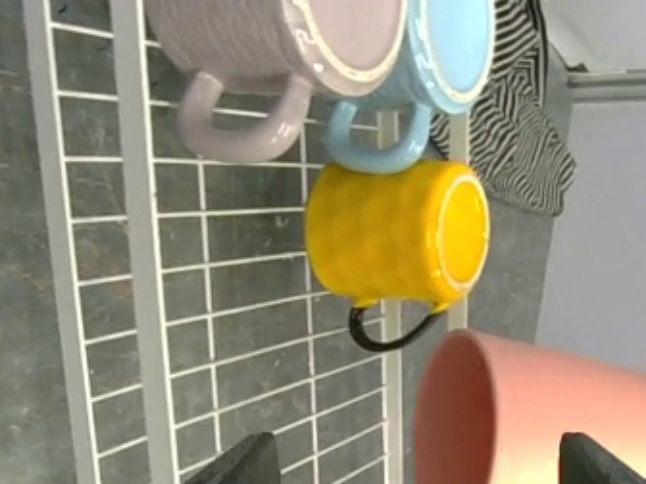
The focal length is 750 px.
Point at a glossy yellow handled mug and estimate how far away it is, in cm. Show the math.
Pixel: (391, 237)
Edges: (311, 260), (485, 252)
Span in the image = √((485 − 311)² + (260 − 252)²) = 174 px
Real span ≈ 10.7 cm
Depth = focal length × real span ÷ span in the image = 750 × 10.7 ÷ 174 = 46.1 cm
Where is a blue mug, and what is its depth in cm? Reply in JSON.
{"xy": [443, 68], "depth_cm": 40.2}
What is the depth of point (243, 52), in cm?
31.9
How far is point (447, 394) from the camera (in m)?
0.34
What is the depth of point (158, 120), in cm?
39.9
